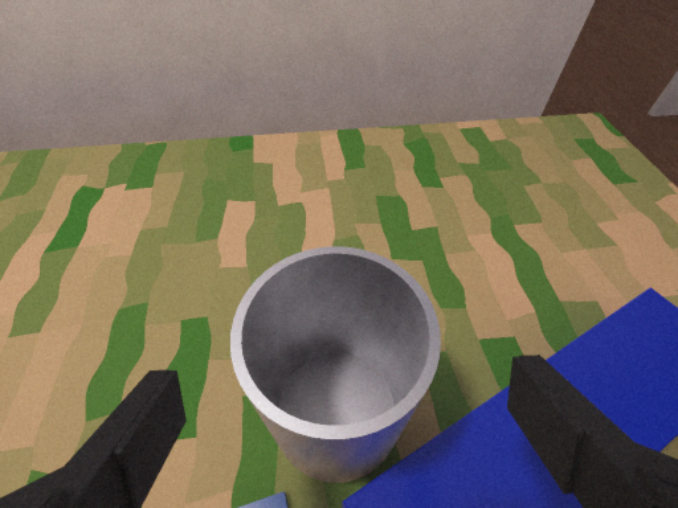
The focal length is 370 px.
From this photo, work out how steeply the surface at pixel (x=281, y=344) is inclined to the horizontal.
89°
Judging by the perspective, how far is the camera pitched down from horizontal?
51°
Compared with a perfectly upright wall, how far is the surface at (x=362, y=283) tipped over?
0°
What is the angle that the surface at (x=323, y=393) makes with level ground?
0°
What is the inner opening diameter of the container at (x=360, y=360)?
72 mm
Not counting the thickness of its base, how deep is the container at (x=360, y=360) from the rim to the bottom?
105 mm
